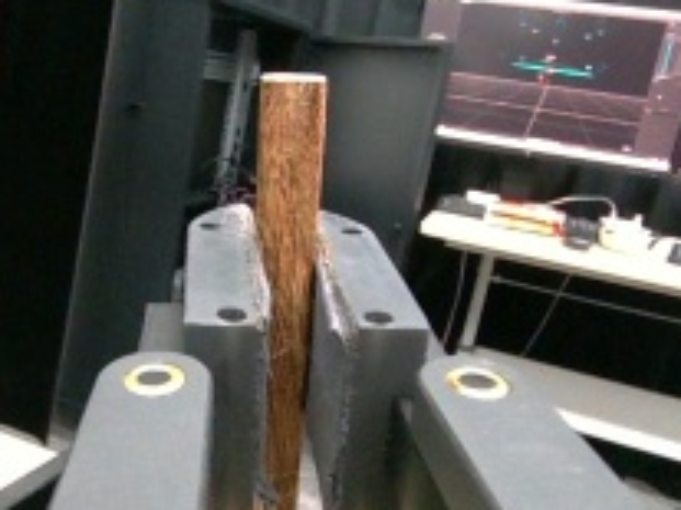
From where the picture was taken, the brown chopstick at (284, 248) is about 9.3 cm away.
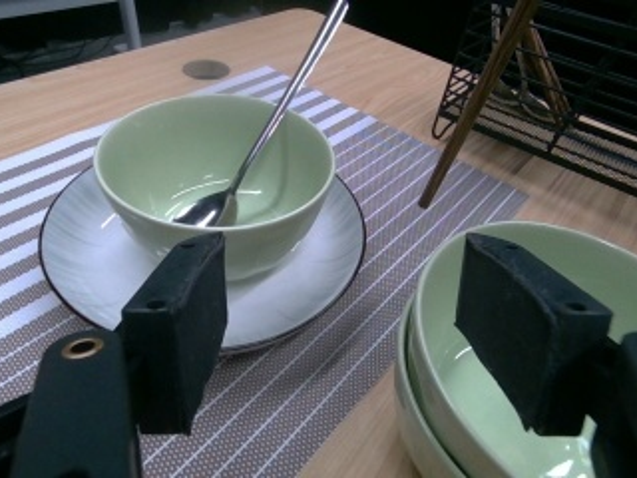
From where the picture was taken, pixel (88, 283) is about 22.4 cm away.
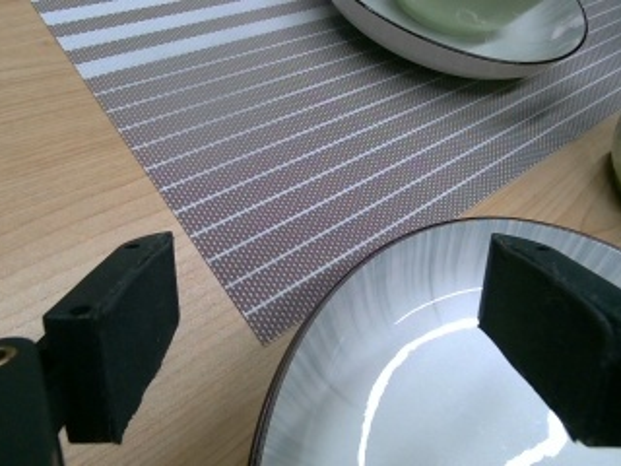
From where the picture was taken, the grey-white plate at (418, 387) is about 14.3 cm away.
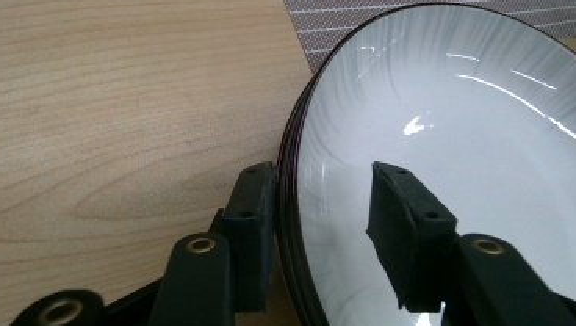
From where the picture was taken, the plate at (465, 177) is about 16.4 cm away.
